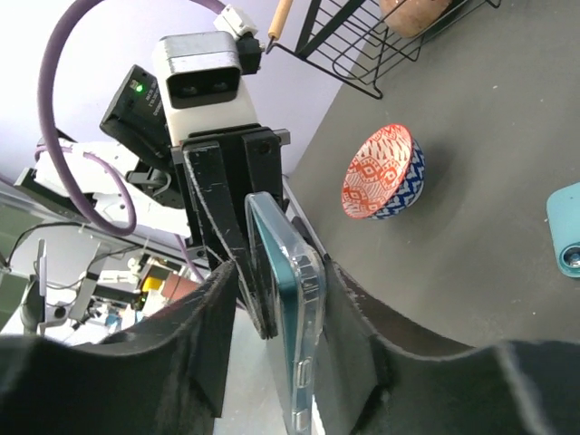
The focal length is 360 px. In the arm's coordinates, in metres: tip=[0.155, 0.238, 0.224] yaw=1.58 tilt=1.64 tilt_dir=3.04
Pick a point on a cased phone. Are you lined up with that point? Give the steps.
Cased phone: pixel (294, 308)
Spot straight below the gripper: (558, 383)
Gap right in the picture ~ 0.006 m (as if seen from straight overhead; perspective puts the point's pixel left of the landing spot)
Gap up in the picture ~ -0.022 m (as if seen from straight overhead; perspective puts the point's pixel above the landing spot)
Picture right, in the arm's axes = (cos(yaw), sin(yaw)) = (cos(1.58), sin(1.58)) = (-0.009, 1.000)
Picture up, in the arm's axes = (-sin(yaw), cos(yaw)) = (-1.000, -0.009)
Move = gap right * picture right + gap up * picture up = 0.006 * (-0.009, 1.000) + (-0.022) * (-1.000, -0.009) = (0.022, 0.006) m
Goal = tip + move = (0.155, 0.238) + (0.022, 0.006) = (0.177, 0.244) m
Distance to move = sqrt(0.022**2 + 0.006**2) = 0.023 m
Lined up (within 0.02 m)? 0.023 >= 0.02, so no
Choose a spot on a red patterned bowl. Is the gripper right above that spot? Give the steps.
Red patterned bowl: pixel (381, 172)
Spot straight below the gripper: (558, 383)
Gap right in the picture ~ -0.055 m
Gap up in the picture ~ 0.284 m
Picture right, in the arm's axes = (cos(yaw), sin(yaw)) = (cos(1.58), sin(1.58)) = (-0.009, 1.000)
Picture up, in the arm's axes = (-sin(yaw), cos(yaw)) = (-1.000, -0.009)
Move = gap right * picture right + gap up * picture up = -0.055 * (-0.009, 1.000) + 0.284 * (-1.000, -0.009) = (-0.284, -0.058) m
Goal = tip + move = (0.155, 0.238) + (-0.284, -0.058) = (-0.129, 0.180) m
Distance to move = sqrt((-0.284)**2 + (-0.058)**2) = 0.290 m
Lined up (within 0.02 m)? 0.290 >= 0.02, so no
